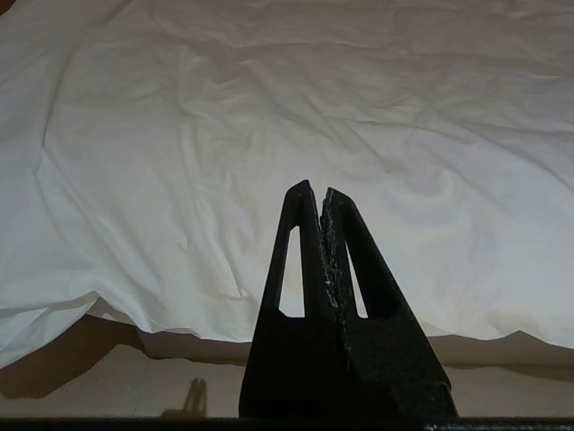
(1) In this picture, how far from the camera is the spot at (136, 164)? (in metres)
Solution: 0.467 meters.
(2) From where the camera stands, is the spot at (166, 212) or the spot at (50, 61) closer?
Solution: The spot at (166, 212).
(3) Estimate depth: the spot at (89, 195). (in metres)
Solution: 0.462 meters.
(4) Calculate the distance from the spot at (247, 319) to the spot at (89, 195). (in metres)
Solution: 0.250 meters.
